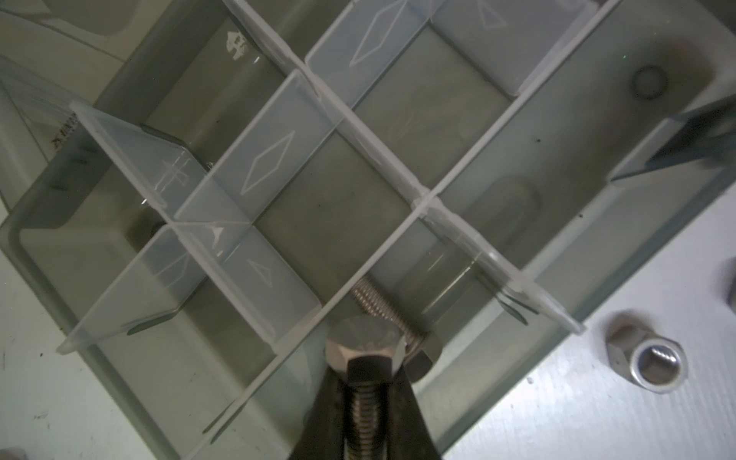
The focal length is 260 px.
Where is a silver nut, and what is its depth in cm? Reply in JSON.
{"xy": [648, 358], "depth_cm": 11.8}
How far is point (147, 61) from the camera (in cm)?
11.3
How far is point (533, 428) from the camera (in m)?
0.13
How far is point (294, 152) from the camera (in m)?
0.13
